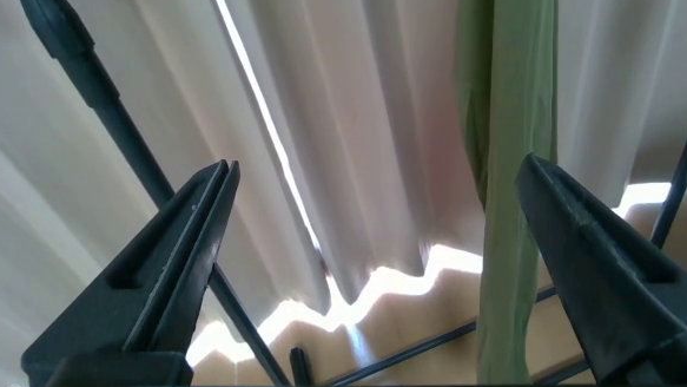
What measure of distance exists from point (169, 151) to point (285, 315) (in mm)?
455

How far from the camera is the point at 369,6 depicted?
506mm

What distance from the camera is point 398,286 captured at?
86.9 centimetres

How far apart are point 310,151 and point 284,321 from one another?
438 millimetres

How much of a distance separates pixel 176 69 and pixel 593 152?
30.01 inches

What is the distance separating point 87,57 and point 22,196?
41.0cm

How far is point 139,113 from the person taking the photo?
54.0 centimetres

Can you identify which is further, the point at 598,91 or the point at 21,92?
the point at 598,91

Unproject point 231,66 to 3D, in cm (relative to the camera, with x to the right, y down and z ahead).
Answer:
(-14.9, -17.0, 51.3)

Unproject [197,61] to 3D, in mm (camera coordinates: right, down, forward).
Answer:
(-191, -173, 503)

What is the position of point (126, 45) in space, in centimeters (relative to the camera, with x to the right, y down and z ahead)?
(-27.4, -18.7, 48.4)

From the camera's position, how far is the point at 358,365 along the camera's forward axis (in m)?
0.794

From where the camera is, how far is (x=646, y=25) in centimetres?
61.3

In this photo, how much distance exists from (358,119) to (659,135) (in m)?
0.632

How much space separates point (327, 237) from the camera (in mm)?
735

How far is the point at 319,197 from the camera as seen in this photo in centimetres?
67.9

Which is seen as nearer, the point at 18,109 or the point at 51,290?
the point at 18,109

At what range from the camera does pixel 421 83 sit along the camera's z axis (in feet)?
1.972

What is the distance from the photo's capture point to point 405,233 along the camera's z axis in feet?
2.563

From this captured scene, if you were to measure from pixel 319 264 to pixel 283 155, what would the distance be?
0.855 feet

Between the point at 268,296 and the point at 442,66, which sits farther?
the point at 268,296
